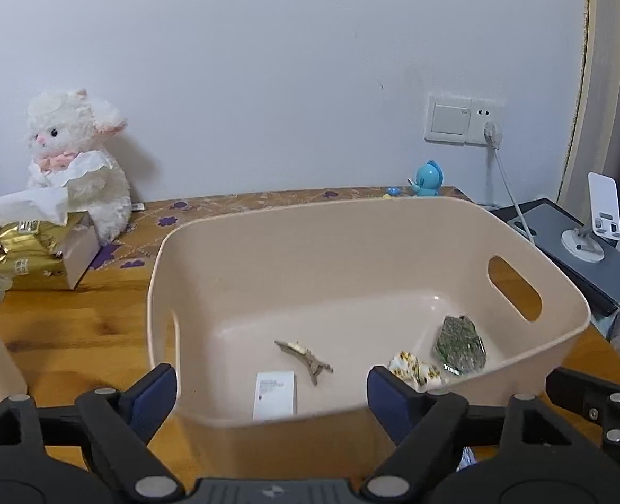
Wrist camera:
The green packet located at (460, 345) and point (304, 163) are 427 mm apart.
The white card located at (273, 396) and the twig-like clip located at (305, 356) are 56 mm apart.
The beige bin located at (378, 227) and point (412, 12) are 426 mm apart.
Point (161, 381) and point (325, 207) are 251 mm apart.
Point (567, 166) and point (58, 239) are 992 mm apart.
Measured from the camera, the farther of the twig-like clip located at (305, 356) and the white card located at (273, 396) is the twig-like clip.
